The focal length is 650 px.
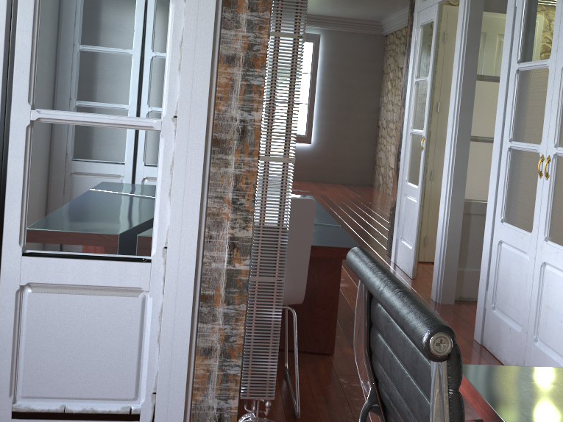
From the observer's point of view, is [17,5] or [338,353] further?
[338,353]

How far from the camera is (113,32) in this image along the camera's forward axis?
80.8 inches

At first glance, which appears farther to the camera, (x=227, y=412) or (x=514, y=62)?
(x=514, y=62)

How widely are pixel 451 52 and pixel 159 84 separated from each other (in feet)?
13.3

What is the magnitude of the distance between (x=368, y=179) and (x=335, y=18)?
3011mm

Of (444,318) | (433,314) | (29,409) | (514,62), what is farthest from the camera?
(444,318)

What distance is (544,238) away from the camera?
3102 millimetres

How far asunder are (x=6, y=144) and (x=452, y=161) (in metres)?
3.11

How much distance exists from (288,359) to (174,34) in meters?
1.89

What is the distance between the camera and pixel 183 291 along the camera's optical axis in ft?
7.15

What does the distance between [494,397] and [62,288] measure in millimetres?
1438

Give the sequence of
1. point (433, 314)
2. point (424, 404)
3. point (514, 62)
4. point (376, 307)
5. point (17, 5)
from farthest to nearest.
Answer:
point (514, 62), point (17, 5), point (376, 307), point (424, 404), point (433, 314)

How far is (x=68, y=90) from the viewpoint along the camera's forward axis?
2071 millimetres

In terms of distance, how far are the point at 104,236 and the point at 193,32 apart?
72 cm

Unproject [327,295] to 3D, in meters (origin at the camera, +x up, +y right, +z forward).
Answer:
(-0.44, 0.24, 3.42)

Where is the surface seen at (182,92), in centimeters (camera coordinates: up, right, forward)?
(38, -32, 207)

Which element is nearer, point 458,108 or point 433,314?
point 433,314

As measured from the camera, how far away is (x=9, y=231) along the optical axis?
2.11 meters

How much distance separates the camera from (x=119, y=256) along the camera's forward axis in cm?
217

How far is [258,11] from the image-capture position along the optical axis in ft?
6.70

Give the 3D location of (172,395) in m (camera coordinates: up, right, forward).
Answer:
(-0.60, -0.36, 2.23)

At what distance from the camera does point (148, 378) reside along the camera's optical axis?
2.23 metres

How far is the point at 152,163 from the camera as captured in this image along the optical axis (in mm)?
2130
